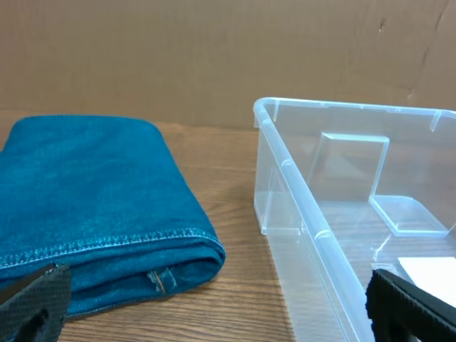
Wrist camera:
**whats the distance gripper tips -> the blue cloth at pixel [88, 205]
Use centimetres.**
~23.1 cm

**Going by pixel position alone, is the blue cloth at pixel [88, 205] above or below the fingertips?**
above

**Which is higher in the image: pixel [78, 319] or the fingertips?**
the fingertips

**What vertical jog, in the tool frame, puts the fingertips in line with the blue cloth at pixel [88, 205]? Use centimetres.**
8.5 cm down

